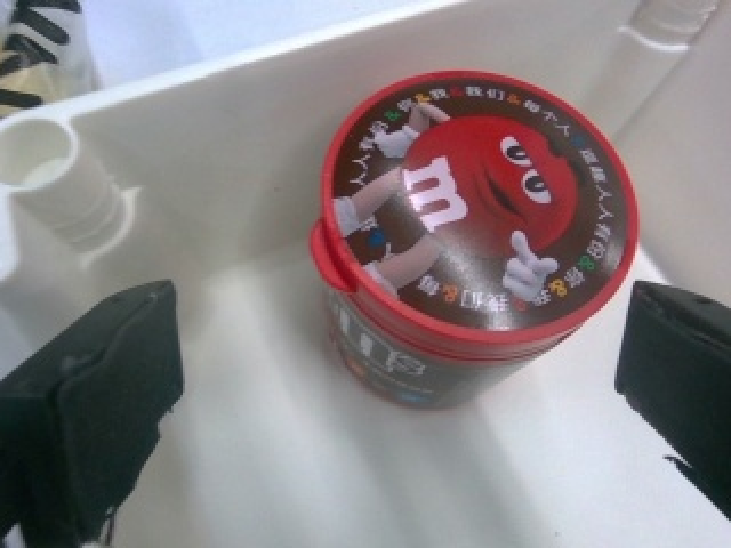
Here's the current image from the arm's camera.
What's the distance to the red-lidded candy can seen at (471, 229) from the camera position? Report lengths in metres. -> 0.093 metres.
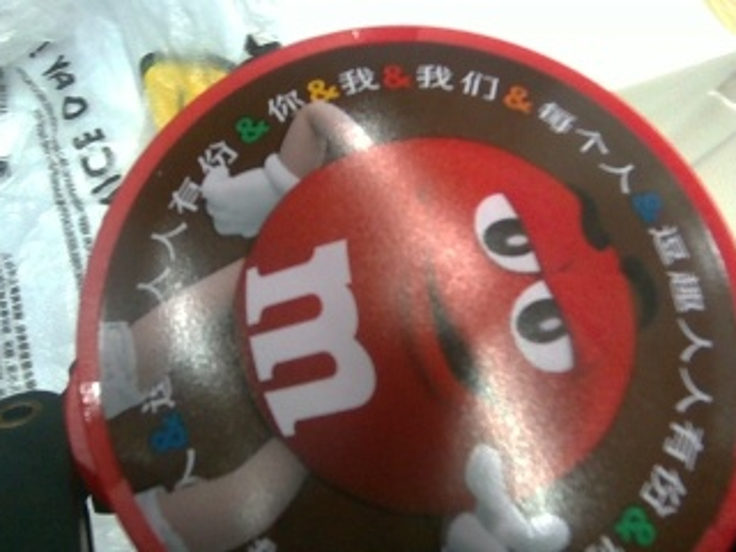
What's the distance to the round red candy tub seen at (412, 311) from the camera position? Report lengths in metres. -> 0.061 metres.
